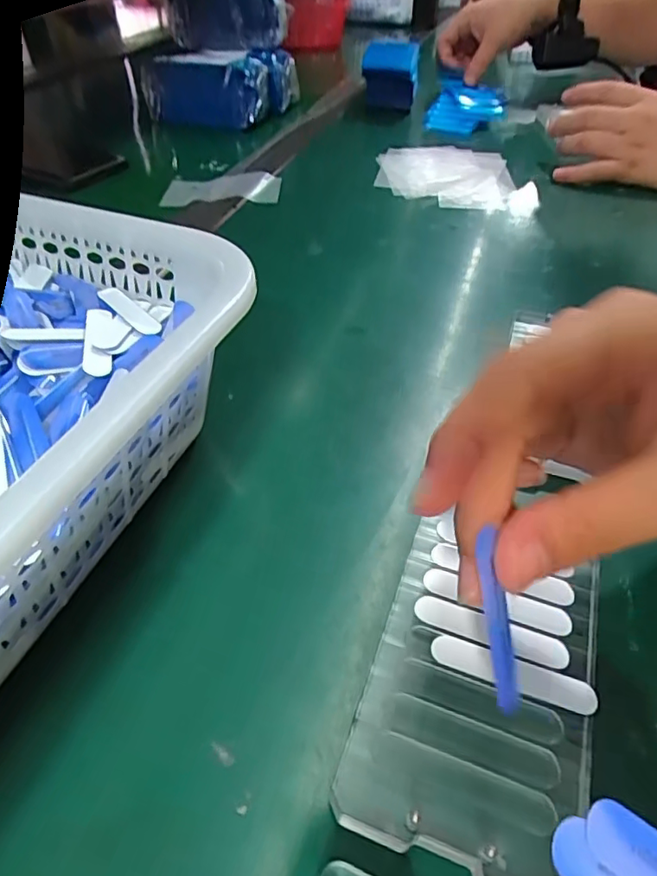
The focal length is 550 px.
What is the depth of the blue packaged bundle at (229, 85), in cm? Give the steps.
Endpoints: (142, 91), (299, 87)
True size ≈ 18.5 cm
Size in the image = sqrt((299 - 142)^2 + (91 - 87)^2) = 157 px
Depth = focal length * true size / size in the image = 550 * 18.5 / 157 = 64.8 cm
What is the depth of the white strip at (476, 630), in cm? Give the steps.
Endpoints: (413, 607), (568, 659)
True size ≈ 5.5 cm
Size in the image = sqrt((568 - 413)^2 + (659 - 607)^2) = 163 px
Depth = focal length * true size / size in the image = 550 * 5.5 / 163 = 18.6 cm
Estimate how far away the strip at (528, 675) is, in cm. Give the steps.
Endpoints: (430, 646), (597, 704)
True size ≈ 5.7 cm
Size in the image = sqrt((597 - 430)^2 + (704 - 646)^2) = 177 px
Depth = focal length * true size / size in the image = 550 * 5.7 / 177 = 17.7 cm
